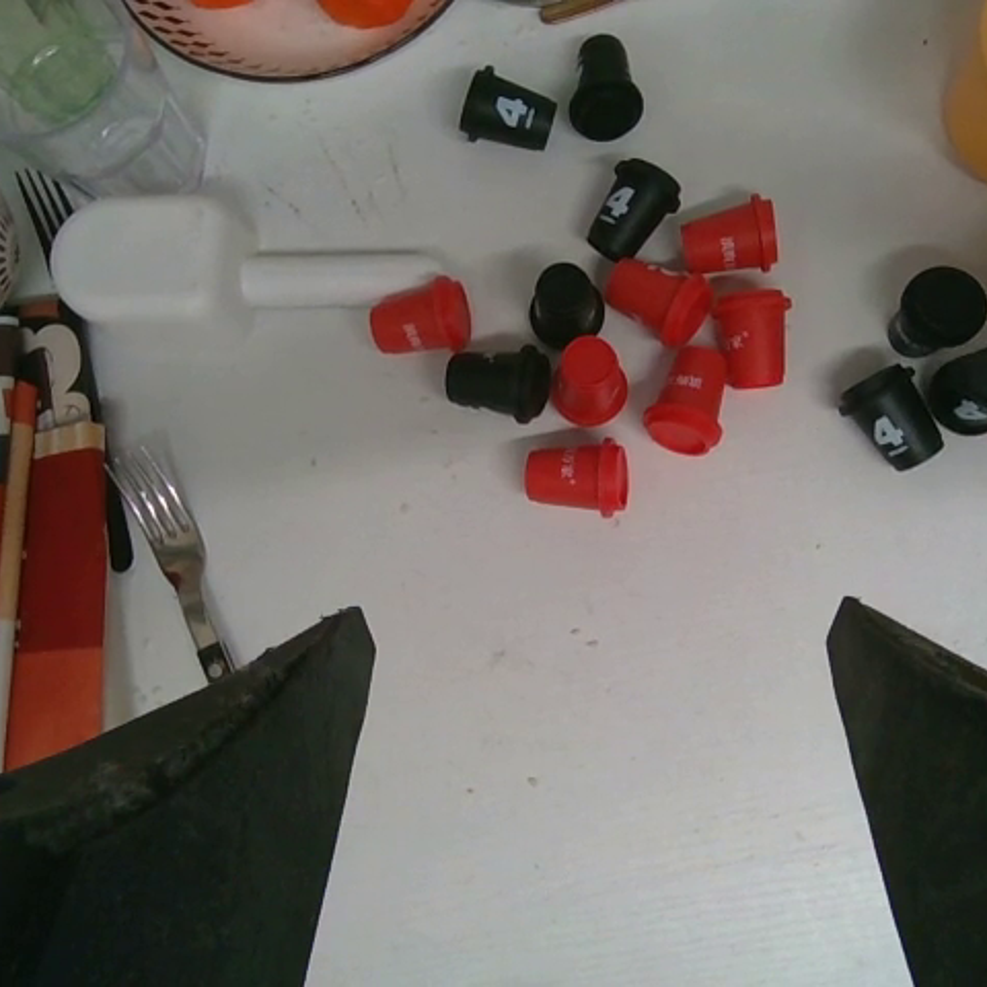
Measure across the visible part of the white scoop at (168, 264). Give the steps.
Real size ≈ 15.0 cm
Opposite edges: (55, 244), (377, 302)
Size in the image = √((377 − 55)² + (302 − 244)²) = 327 px
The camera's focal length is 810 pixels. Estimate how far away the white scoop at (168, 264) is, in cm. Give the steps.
Distance from the camera = focal length × real size / size in the image = 810 × 15.0 / 327 = 37.2 cm
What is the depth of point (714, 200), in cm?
40.6
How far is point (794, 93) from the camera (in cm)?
41.3
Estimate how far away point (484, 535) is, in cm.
38.5
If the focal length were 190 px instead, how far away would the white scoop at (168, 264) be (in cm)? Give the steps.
Distance from the camera = focal length × real size / size in the image = 190 × 15.0 / 327 = 8.7 cm
